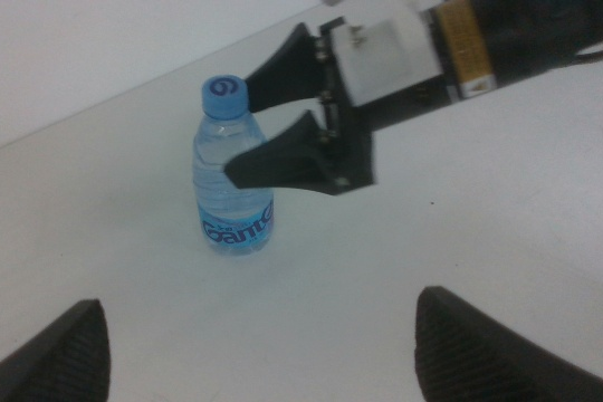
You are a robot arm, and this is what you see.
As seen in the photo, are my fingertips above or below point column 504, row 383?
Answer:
above
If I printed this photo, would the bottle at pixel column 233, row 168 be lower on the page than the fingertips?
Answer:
no
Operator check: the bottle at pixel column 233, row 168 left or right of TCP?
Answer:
left
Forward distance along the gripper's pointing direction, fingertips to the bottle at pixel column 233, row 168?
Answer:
approximately 7.7 in
